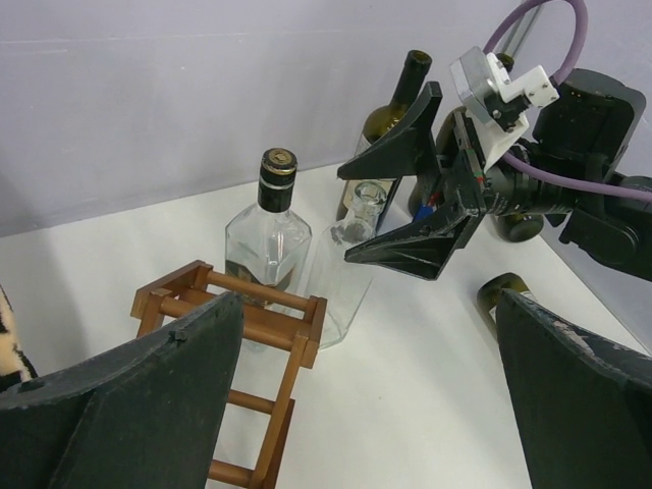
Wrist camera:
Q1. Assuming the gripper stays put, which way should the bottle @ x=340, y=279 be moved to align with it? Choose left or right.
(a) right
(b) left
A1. a

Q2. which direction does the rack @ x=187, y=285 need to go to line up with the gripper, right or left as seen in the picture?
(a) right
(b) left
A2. a

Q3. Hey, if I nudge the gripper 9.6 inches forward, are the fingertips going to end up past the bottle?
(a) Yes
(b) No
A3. a

